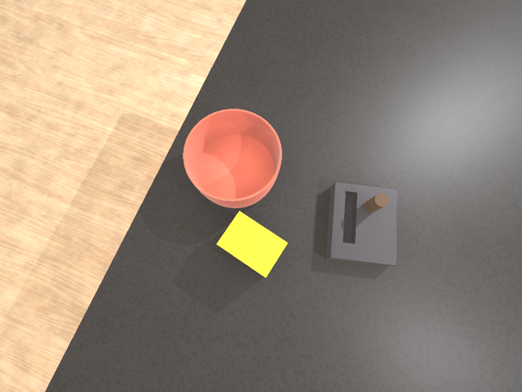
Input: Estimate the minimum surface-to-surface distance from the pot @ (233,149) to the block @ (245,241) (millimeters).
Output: 10 millimetres.
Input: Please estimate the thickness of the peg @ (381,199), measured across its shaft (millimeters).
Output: 16 millimetres.
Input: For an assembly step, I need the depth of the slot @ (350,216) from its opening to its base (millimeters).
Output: 16 millimetres.
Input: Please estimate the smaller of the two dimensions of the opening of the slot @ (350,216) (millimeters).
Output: 15 millimetres.
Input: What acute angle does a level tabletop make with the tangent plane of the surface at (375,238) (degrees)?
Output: 0°.
